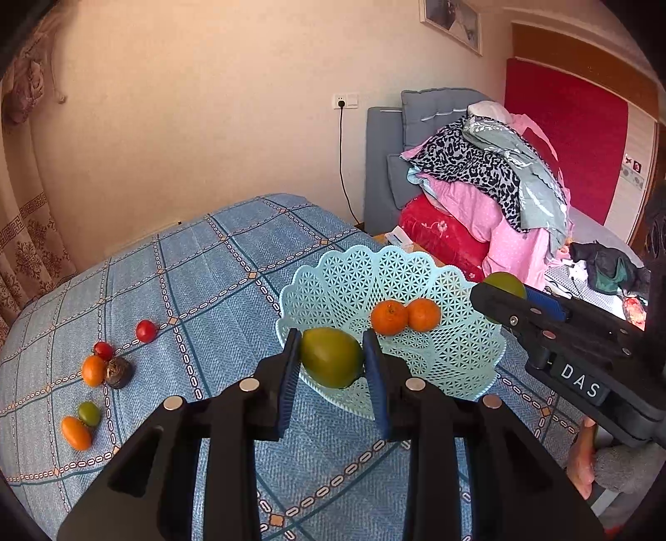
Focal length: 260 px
Distance of the point at [452, 115] from the lens?
Answer:
133.8 centimeters.
What's the camera's distance to the point at [346, 123]?
Answer:
127.0 centimeters.
What is the depth value of the point at [125, 234]?
Answer:
87.1 centimeters.
What's the camera's distance to the point at [519, 331]?
Answer:
10.1 centimeters.
Now find how far the point at [125, 234] is from the point at [246, 230].
Answer:
89.1 centimeters.
Is the gap between the camera and the point at [122, 280] smaller than 20 centimeters?
Answer:
Nope.
